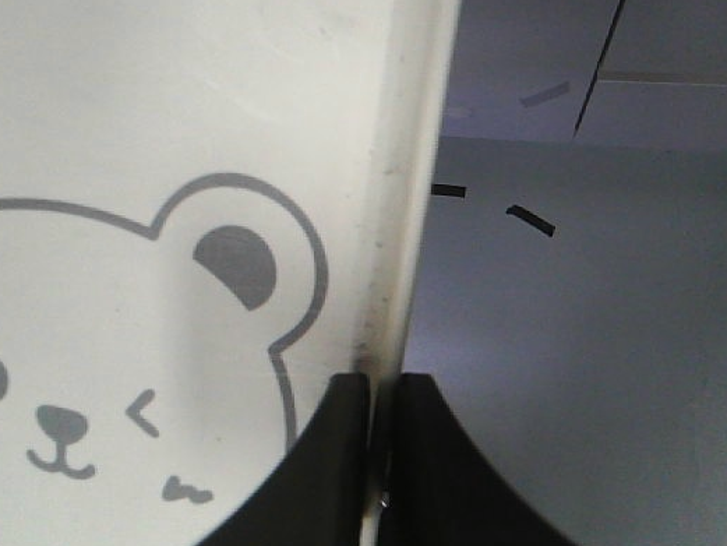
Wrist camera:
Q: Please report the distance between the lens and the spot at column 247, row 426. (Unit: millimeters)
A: In this image, the depth of the spot at column 247, row 426 is roughly 142 mm.
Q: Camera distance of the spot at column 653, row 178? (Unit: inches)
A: Relative to the camera, the spot at column 653, row 178 sits at a depth of 39.7 in.
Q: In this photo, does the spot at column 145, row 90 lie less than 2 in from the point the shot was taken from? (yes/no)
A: No
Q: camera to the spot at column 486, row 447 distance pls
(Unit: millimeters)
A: From where the picture was taken, the spot at column 486, row 447 is about 1058 mm away.
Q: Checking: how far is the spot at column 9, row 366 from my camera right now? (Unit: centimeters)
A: The distance between the lens and the spot at column 9, row 366 is 14.9 cm.
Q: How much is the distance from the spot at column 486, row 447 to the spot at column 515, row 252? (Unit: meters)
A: The direct distance between the spot at column 486, row 447 and the spot at column 515, row 252 works out to 0.302 m.
